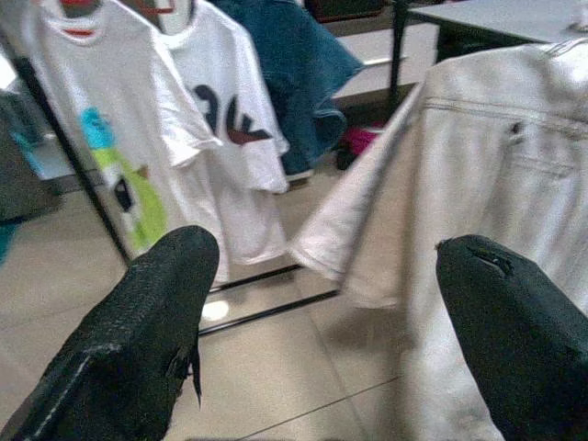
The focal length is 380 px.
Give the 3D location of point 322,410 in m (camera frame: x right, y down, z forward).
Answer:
(0.056, 0.413, 0.818)

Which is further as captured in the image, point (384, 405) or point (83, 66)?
point (384, 405)

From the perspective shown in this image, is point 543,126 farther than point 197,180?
No

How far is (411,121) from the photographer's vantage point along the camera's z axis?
364 millimetres

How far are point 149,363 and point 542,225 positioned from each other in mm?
296

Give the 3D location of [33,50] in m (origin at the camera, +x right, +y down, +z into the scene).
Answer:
(-0.435, -0.285, 0.610)

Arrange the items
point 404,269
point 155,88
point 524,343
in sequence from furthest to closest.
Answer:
1. point 155,88
2. point 404,269
3. point 524,343

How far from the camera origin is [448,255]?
0.315ft

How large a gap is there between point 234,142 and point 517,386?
0.618 m

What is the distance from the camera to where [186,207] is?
72.2 cm

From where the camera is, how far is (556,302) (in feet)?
0.219

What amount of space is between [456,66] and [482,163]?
8.7 centimetres

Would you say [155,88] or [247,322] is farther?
[247,322]

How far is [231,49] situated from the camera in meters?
0.558

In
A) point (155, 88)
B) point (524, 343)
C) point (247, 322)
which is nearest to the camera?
point (524, 343)

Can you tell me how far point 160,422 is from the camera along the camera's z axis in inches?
2.79

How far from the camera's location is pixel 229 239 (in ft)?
2.684

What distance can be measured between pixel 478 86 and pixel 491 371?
283mm

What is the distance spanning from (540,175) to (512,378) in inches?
9.79

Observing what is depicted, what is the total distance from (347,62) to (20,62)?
480mm

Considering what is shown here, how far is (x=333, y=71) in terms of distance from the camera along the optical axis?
53.6cm

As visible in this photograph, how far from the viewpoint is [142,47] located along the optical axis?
522mm

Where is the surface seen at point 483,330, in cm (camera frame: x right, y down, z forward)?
(4.0, 2.3, 8.0)
